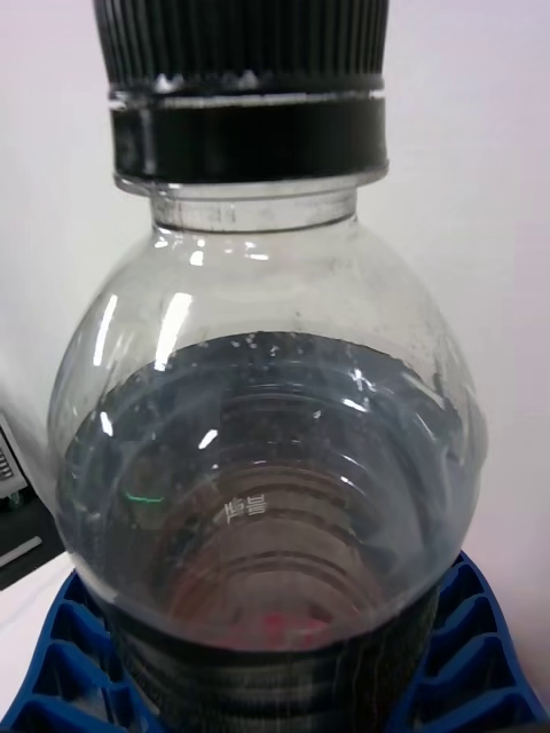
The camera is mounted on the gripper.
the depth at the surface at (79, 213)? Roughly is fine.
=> 51 centimeters
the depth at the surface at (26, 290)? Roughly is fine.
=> 72 centimeters
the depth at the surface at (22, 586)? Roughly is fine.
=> 76 centimeters
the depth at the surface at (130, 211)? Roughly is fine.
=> 45 centimeters
